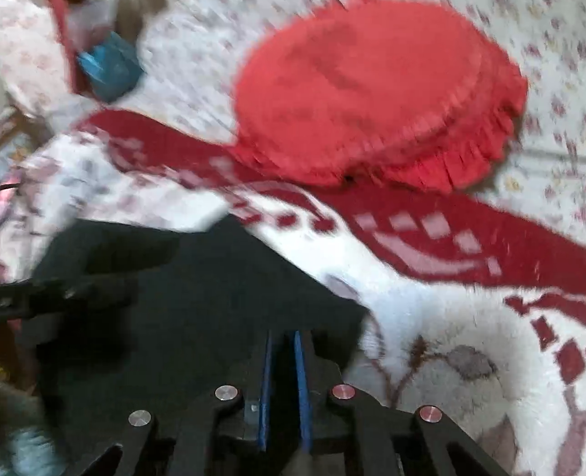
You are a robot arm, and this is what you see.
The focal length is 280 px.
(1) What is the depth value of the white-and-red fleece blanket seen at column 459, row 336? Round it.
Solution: around 0.13 metres
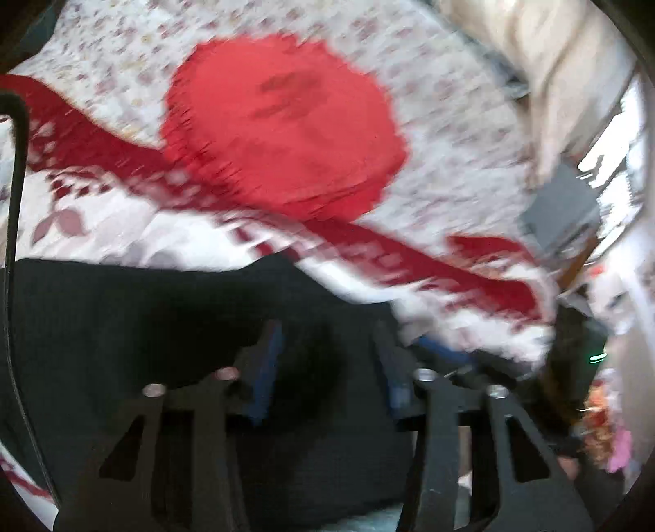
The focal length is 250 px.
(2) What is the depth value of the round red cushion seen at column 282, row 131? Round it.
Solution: around 0.30 metres
